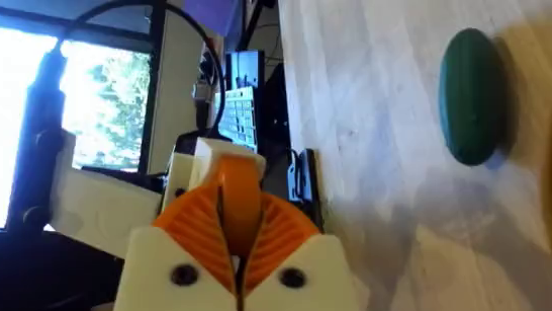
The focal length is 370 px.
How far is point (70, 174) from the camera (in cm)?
30.6
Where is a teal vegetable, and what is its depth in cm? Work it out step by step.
Position in the image: (470, 96)
Endpoints: (475, 28), (475, 165)
Apparent size = 165 - 28 = 137 px
True size ≈ 8.7 cm
Depth = focal length * true size / apparent size = 370 * 8.7 / 137 = 23.5 cm
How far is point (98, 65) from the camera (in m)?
2.929
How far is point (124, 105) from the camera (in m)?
2.872
